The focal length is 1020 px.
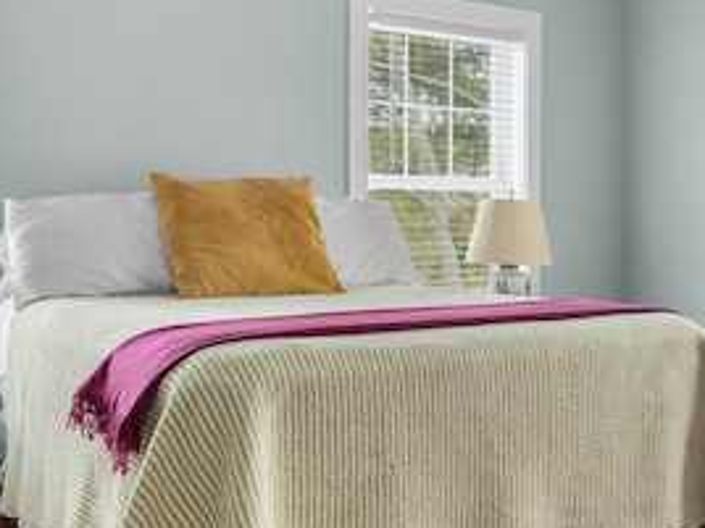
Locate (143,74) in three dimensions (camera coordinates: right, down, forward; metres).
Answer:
(-0.77, -0.72, 4.04)

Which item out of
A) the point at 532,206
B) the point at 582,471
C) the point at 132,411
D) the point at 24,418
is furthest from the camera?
the point at 532,206

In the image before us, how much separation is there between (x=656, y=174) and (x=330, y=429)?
11.2 feet

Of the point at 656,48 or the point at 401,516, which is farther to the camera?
the point at 656,48

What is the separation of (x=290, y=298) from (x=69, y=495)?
3.57ft

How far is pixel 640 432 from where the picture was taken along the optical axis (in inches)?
102

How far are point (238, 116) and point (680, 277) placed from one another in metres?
2.30

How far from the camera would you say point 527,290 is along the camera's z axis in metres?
4.27

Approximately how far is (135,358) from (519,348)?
85cm

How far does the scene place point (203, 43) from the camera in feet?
13.6

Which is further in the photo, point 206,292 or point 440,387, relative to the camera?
point 206,292

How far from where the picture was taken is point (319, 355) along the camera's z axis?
7.13ft

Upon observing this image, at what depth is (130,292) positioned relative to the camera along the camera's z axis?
3547mm

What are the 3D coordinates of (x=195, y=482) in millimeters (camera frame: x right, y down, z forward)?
(-278, 401, 1992)

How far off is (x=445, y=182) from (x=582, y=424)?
2.40 metres

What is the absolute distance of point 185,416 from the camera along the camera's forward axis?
78.6 inches

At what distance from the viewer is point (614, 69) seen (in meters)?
5.22

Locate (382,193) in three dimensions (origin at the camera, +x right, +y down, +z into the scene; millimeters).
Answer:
(144, -321, 4630)

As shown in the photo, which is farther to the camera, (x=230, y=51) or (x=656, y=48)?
(x=656, y=48)

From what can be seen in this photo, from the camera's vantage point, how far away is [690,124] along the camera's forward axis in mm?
4854

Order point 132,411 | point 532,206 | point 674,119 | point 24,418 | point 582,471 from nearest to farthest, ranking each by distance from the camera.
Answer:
point 132,411
point 582,471
point 24,418
point 532,206
point 674,119

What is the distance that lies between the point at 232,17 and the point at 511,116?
148cm

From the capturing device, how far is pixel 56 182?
3.92 metres
